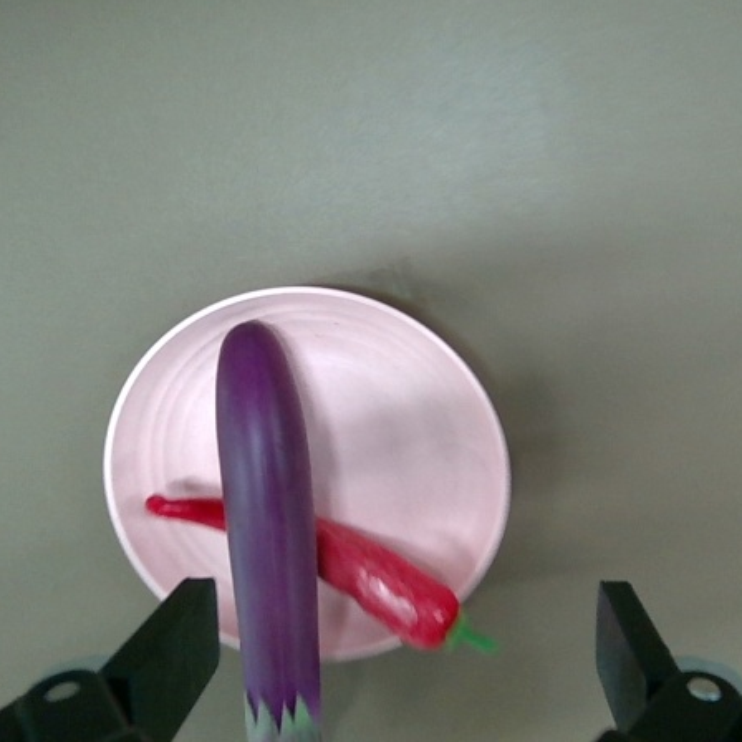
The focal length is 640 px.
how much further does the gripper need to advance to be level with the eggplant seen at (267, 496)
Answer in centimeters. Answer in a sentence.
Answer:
The forward distance from the fingertips along the approach axis to the eggplant seen at (267, 496) is 11.8 centimeters.
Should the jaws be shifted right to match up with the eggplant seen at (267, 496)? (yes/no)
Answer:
no
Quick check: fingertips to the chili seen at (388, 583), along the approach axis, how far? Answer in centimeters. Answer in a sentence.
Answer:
The chili seen at (388, 583) lies ahead of the gripper tips, along the gripper axis, by 15.0 centimeters.
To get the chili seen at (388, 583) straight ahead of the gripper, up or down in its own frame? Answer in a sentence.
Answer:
To aim directly at the chili seen at (388, 583), the end effector must shift, in its own frame, down.
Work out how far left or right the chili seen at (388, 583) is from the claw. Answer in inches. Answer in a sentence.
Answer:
The arm's lateral step to align the jaws with the chili seen at (388, 583) is 0.8 inches to the left.
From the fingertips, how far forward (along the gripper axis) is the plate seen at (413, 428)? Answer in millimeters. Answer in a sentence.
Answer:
The plate seen at (413, 428) lies ahead of the gripper tips, along the gripper axis, by 166 millimeters.
